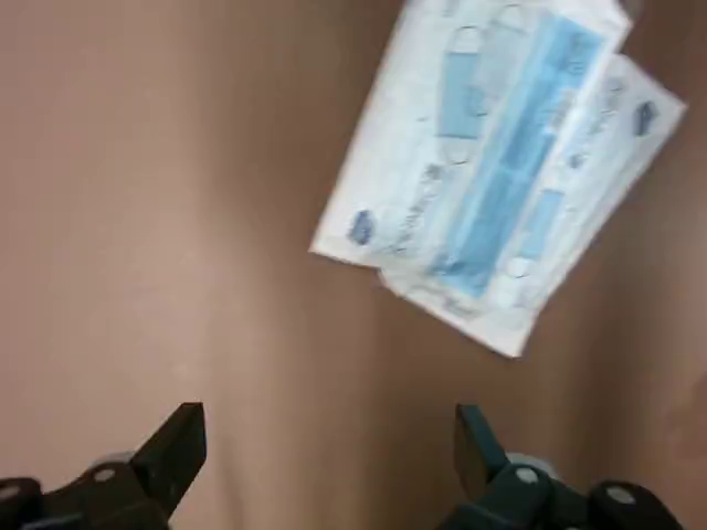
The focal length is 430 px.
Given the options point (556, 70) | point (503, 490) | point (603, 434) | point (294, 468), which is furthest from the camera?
point (603, 434)

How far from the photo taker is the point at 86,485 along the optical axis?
0.306 feet

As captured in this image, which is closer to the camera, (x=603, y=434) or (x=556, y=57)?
(x=556, y=57)

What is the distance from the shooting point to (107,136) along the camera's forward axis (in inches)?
11.30

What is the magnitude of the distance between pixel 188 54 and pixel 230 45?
0.028 metres

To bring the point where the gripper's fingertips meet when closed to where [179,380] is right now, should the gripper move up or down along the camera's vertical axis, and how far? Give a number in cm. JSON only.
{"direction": "down", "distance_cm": 3.9}

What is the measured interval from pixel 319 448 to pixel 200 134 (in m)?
0.286

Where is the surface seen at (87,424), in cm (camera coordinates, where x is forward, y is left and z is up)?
(35.0, 22.1, -12.7)

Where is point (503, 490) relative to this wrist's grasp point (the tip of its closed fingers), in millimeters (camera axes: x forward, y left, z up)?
(-65, -40, 4)

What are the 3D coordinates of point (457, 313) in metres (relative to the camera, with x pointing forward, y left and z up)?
(0.363, -0.087, -0.036)

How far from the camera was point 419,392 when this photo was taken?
39.1 cm

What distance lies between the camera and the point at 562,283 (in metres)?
0.377

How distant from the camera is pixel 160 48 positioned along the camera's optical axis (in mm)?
276

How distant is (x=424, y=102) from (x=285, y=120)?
9.9 cm

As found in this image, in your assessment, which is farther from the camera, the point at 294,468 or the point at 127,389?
the point at 294,468

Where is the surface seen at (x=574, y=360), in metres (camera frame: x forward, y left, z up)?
(0.407, -0.210, -0.086)

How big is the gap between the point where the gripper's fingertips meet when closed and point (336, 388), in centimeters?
22.6

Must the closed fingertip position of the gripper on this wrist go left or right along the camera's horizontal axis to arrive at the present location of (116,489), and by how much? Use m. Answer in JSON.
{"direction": "left", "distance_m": 0.043}

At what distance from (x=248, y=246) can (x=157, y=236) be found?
65 mm

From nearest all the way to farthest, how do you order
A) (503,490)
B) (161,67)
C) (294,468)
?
(503,490) → (161,67) → (294,468)

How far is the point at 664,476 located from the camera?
0.479m

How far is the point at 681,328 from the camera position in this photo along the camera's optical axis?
41.6cm

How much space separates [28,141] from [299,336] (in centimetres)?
23.2

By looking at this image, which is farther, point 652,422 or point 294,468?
point 652,422

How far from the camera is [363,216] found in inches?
12.80

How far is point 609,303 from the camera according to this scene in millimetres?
393

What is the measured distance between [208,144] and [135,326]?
0.152 meters
